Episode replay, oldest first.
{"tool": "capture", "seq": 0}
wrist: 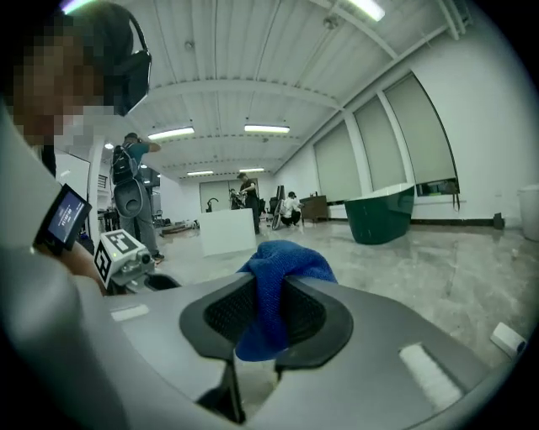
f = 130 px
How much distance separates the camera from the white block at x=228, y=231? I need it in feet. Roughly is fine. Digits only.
5
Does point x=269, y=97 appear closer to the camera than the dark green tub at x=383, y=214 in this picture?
no
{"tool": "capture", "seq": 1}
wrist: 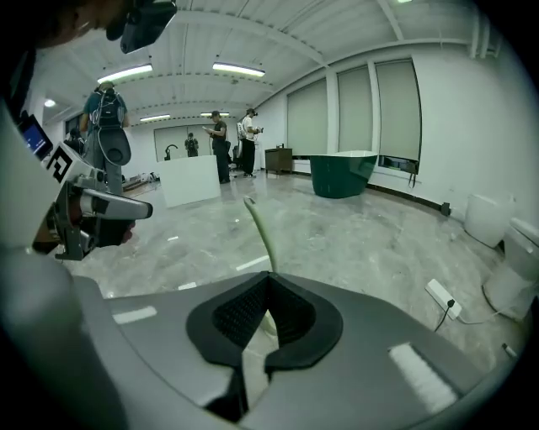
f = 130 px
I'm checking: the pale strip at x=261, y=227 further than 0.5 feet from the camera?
yes
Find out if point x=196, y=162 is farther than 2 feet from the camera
yes
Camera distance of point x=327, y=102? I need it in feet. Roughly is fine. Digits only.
7
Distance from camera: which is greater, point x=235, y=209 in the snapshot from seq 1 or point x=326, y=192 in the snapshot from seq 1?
point x=326, y=192 in the snapshot from seq 1
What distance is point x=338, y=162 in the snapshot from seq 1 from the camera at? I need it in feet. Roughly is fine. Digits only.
4
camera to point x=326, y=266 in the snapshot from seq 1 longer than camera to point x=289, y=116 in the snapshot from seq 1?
no
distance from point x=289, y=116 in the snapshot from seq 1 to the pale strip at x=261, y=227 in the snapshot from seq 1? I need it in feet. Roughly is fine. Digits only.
14
